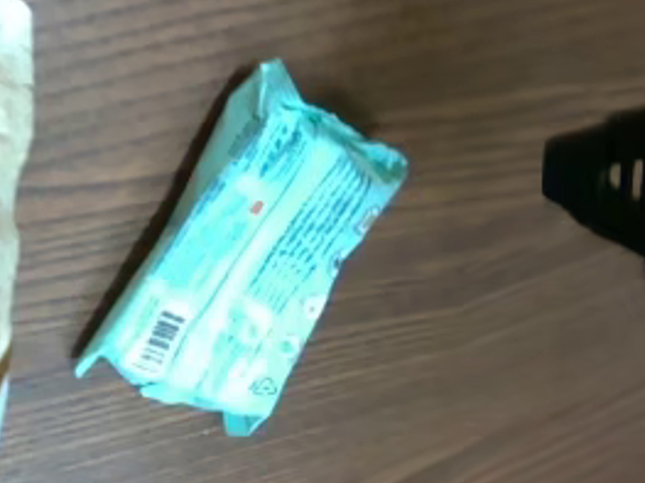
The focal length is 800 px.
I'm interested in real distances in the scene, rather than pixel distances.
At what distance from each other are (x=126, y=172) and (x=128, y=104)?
0.024 meters

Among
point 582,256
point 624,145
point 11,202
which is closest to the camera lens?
point 624,145

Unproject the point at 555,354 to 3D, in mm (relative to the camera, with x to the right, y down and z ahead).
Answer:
(109, 55, 416)

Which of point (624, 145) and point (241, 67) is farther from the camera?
point (241, 67)

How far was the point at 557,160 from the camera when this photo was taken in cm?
20.5

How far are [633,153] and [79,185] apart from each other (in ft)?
0.553

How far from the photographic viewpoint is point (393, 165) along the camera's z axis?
0.308 m

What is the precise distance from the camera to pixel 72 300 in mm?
276

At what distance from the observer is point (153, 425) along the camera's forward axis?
307mm

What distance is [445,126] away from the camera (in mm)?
345

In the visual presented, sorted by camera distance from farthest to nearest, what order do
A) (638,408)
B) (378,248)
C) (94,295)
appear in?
(638,408)
(378,248)
(94,295)

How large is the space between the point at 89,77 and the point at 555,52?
205mm

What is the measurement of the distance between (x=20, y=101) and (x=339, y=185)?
114mm

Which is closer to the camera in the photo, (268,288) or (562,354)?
(268,288)

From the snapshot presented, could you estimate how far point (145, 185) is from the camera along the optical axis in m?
0.281

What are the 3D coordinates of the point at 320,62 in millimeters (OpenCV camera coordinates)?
(-2, -67, 307)

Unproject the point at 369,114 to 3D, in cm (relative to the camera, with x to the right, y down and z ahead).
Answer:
(1.6, -5.0, 32.5)

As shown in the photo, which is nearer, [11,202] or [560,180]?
[560,180]

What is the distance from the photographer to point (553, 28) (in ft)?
1.189

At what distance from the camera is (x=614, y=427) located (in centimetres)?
45.4

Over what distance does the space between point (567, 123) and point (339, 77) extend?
0.121m

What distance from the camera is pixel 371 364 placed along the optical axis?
14.07 inches

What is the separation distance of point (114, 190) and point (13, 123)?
0.151ft
